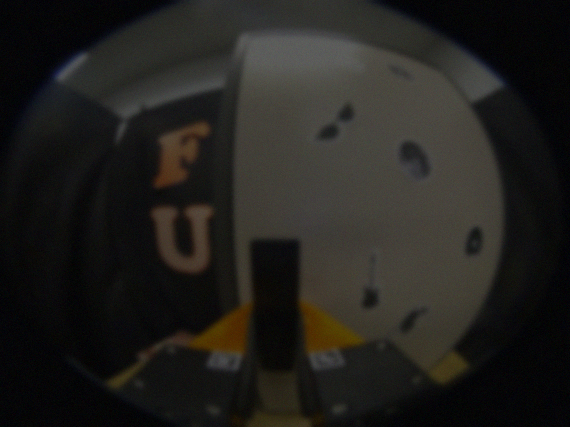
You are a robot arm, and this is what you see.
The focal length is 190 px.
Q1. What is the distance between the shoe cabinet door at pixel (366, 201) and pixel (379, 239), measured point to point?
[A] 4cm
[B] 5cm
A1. A

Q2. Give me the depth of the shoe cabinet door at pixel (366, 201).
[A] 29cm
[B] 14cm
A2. B

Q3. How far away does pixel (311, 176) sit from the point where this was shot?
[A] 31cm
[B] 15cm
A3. B

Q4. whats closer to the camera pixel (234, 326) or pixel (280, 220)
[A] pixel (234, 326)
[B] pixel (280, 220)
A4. A

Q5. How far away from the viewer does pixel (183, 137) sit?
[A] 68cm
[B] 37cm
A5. A

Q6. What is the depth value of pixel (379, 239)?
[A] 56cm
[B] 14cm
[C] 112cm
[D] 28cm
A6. B

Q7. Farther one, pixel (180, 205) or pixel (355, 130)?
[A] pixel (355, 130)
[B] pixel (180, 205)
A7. B

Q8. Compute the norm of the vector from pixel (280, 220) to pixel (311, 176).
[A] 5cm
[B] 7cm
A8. A

